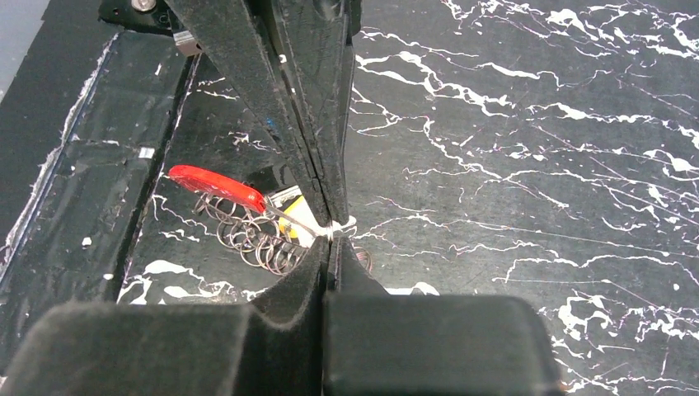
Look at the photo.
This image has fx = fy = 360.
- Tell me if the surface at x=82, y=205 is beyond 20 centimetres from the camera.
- Yes
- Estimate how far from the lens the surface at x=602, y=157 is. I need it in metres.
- 0.321 metres
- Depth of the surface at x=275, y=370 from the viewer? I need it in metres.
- 0.048 metres
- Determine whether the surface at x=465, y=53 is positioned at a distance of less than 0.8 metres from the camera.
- Yes
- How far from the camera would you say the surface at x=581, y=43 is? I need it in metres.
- 0.371 metres
